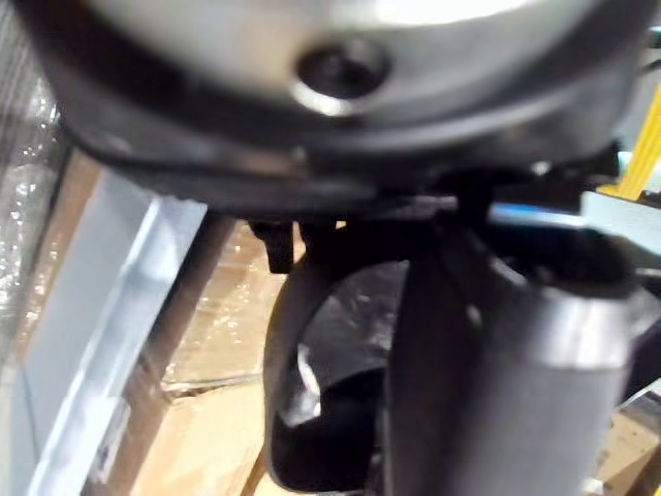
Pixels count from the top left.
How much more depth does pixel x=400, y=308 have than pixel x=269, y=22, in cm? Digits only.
3.2
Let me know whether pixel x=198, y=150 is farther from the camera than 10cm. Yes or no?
no
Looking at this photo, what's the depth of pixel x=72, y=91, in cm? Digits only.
4.4
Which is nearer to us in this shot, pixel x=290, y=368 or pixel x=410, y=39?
pixel x=410, y=39
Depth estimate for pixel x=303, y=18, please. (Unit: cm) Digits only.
3.8
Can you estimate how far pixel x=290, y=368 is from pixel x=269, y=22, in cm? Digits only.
8.5
